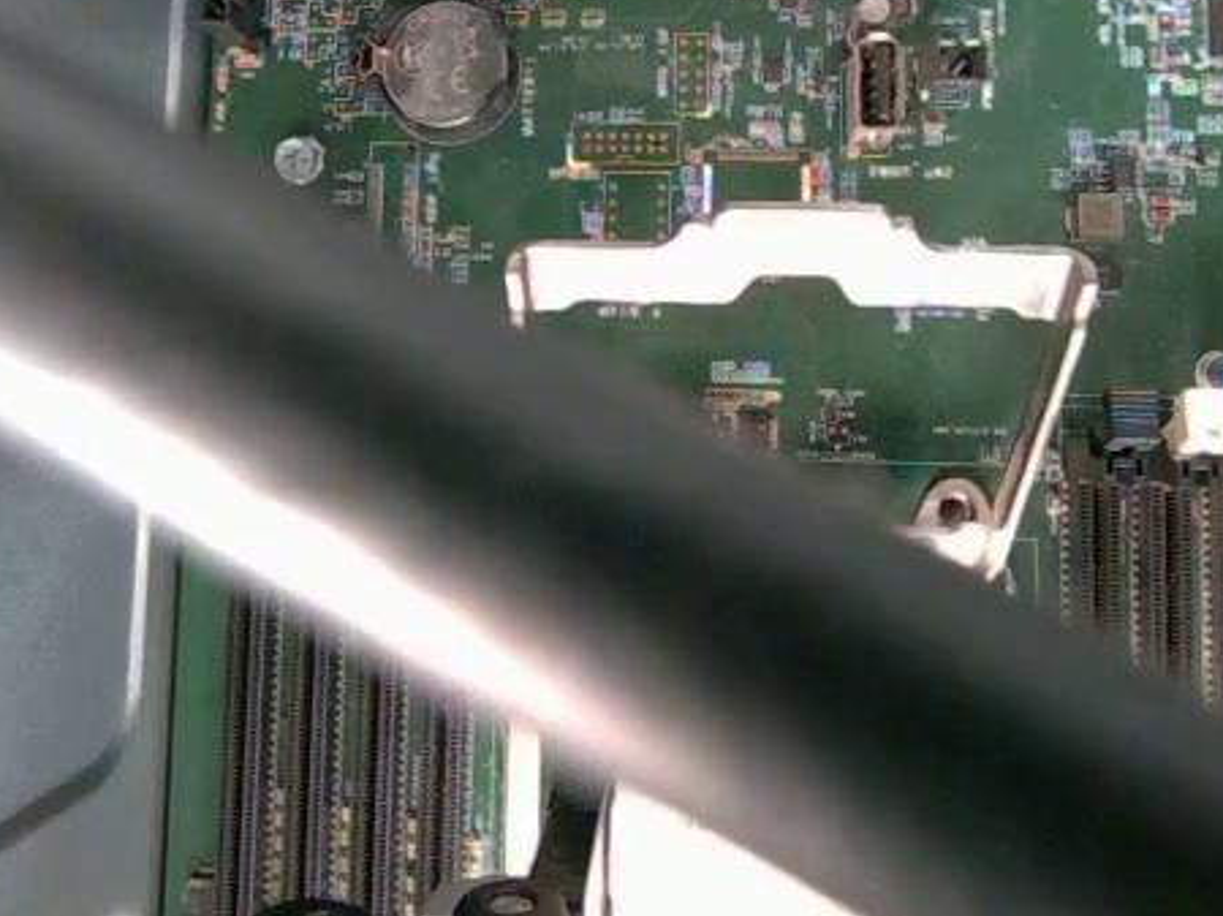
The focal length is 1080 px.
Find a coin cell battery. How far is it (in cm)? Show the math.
Location: (438, 66)
Edges: (407, 9), (490, 130)
Size in pixels = √((490 − 407)² + (130 − 9)²) = 147 px
Actual size ≈ 2.3 cm
Distance from the camera = focal length × actual size ÷ size in pixels = 1080 × 2.3 ÷ 147 = 16.9 cm
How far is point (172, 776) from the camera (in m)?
0.162
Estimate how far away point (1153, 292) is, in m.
0.160
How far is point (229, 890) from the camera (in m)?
0.159
